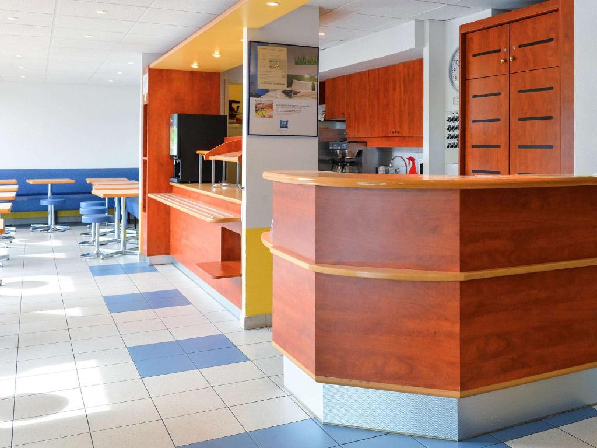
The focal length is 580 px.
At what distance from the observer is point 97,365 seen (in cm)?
392

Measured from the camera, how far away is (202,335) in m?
4.61

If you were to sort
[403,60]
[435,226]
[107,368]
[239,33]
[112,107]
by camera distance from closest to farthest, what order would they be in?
[435,226] → [107,368] → [239,33] → [403,60] → [112,107]

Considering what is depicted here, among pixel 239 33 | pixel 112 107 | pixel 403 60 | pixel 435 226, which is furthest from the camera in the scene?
pixel 112 107

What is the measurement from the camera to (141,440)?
2.87 m

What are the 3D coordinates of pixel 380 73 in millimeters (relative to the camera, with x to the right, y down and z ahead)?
(977, -1777, 6887)

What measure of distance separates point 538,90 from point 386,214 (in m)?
2.41

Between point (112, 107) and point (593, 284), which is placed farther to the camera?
point (112, 107)

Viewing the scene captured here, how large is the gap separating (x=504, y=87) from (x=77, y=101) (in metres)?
9.53

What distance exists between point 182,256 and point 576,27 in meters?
4.80

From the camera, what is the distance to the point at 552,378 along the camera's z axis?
312cm

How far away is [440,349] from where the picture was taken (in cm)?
274

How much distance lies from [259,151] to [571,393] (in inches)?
110

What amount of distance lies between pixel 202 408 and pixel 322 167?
18.3 ft

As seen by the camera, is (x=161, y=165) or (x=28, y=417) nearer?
(x=28, y=417)

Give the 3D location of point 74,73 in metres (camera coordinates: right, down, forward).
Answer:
(-3.77, -2.53, 9.80)

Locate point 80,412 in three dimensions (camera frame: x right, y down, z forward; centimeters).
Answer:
(-120, 103, 319)

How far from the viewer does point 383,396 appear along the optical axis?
2.98 metres

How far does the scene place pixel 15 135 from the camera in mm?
11414

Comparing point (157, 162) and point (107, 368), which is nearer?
point (107, 368)

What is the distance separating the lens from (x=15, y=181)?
1024 centimetres

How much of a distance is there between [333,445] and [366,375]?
1.22 ft

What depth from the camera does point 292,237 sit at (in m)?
3.14
